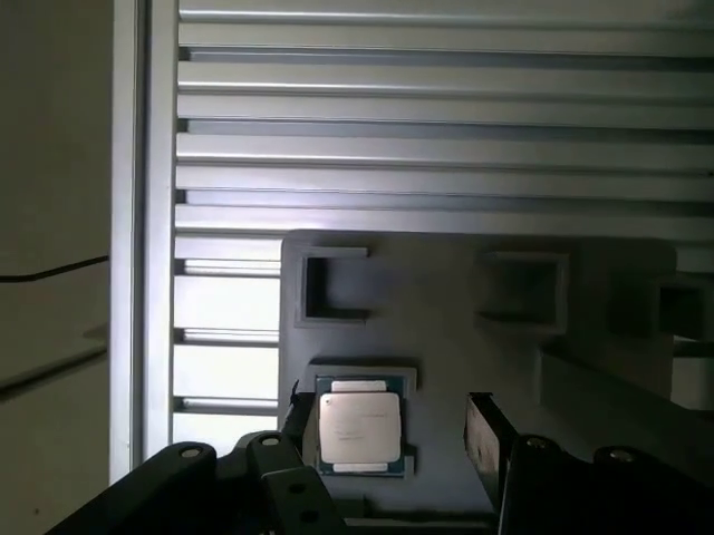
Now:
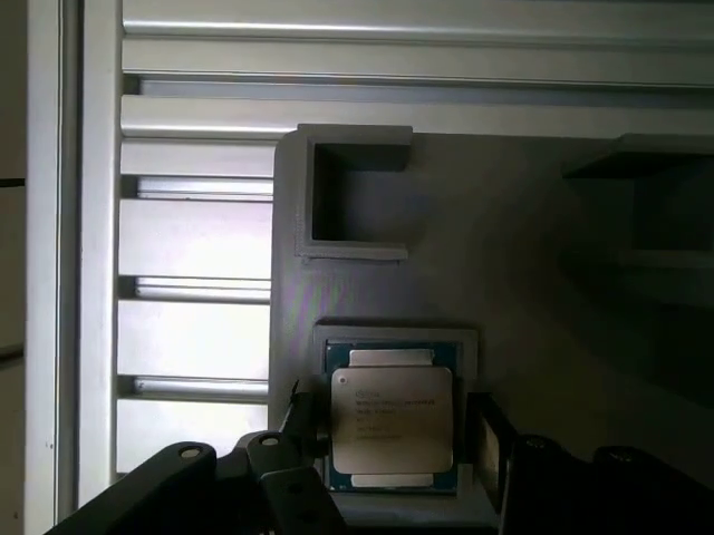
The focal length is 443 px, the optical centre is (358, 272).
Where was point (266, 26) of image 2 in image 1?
[274, 156]
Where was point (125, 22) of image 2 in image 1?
[178, 155]
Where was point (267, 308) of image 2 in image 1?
[276, 350]
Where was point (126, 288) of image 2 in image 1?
[178, 335]
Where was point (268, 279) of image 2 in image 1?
[277, 330]
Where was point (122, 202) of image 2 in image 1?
[175, 278]
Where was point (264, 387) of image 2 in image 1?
[275, 404]
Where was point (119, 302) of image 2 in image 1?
[174, 346]
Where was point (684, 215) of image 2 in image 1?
[545, 296]
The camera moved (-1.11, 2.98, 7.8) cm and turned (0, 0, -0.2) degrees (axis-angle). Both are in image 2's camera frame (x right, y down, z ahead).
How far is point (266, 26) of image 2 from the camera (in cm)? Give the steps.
Match in image 1: (274, 156)
Lens distortion: small
Without the rotation = (274, 156) rotated by (0, 0, 0.2) degrees = (274, 156)
Disparity in y = 156 - 26 = 130 px
Pixels from centre = 156 - 272 = -116 px
Depth = (focal length · move down - pixels from centre · move ahead) / disparity = (443 · 2.98 - (-116) · 7.8) / 130 = (1320.14 - (-904.8)) / 130 = 2224.94 / 130 = 17.1 cm
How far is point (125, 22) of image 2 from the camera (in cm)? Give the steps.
Match in image 1: (178, 155)
Lens distortion: small
Without the rotation = (178, 155) rotated by (0, 0, 0.2) degrees = (178, 154)
Disparity in y = 154 - 22 = 132 px
Pixels from centre = 154 - 272 = -118 px
Depth = (focal length · move down - pixels from centre · move ahead) / disparity = (443 · 2.98 - (-118) · 7.8) / 132 = (1320.14 - (-920.4)) / 132 = 2240.54 / 132 = 17.0 cm
